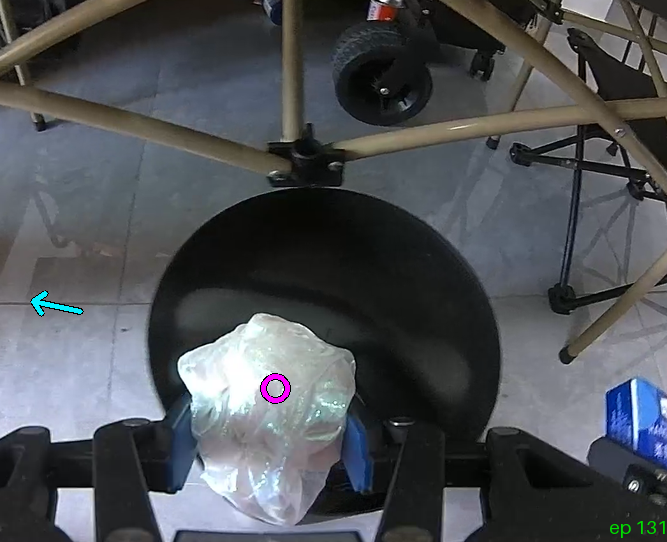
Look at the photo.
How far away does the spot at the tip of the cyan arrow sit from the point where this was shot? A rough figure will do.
53 cm
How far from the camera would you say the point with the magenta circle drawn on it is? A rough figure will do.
13 cm
